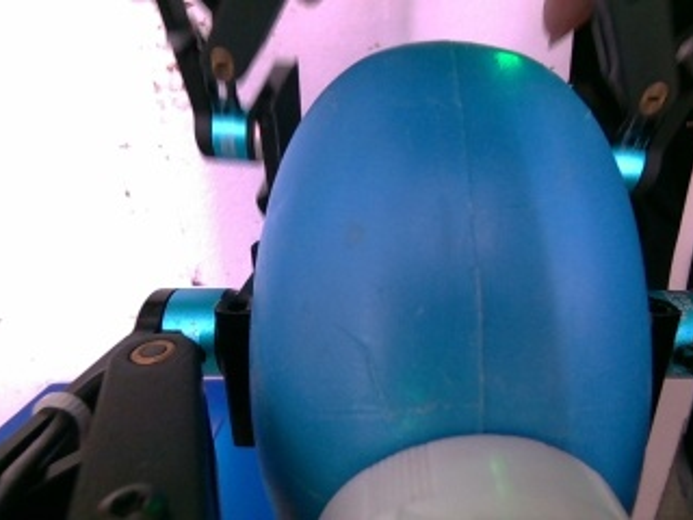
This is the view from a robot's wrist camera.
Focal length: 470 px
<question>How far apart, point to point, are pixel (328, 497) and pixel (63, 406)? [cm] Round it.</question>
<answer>Approximately 4 cm.</answer>
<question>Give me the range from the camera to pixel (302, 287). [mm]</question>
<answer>I'd estimate 68 mm.</answer>
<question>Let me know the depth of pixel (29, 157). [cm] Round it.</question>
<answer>32 cm, roughly.</answer>
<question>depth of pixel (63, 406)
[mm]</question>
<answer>73 mm from the camera.</answer>
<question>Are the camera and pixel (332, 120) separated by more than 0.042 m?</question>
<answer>Yes</answer>
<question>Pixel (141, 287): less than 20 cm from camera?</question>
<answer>No</answer>
